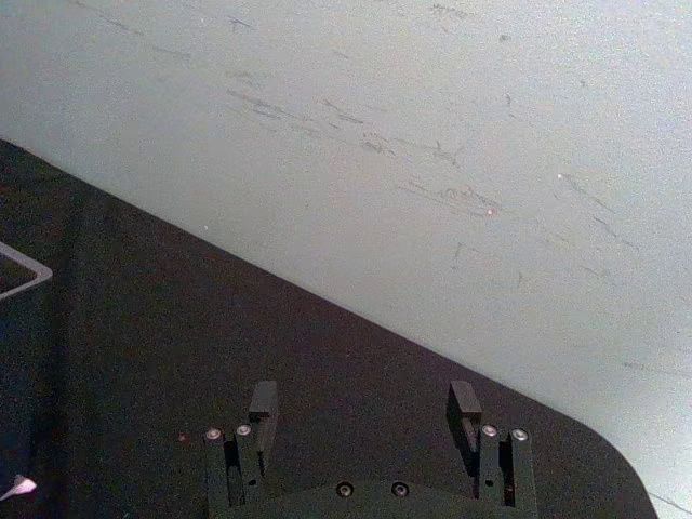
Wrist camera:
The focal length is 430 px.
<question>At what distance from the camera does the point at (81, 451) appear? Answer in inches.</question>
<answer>roughly 9.3 inches</answer>
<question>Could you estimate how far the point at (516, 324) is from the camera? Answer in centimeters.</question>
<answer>roughly 41.1 centimeters</answer>
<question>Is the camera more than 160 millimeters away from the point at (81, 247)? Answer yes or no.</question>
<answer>yes</answer>
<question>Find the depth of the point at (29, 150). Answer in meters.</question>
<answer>roughly 0.503 meters</answer>
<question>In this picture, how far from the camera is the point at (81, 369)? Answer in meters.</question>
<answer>roughly 0.279 meters</answer>
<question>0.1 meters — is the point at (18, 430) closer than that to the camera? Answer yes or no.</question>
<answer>no</answer>
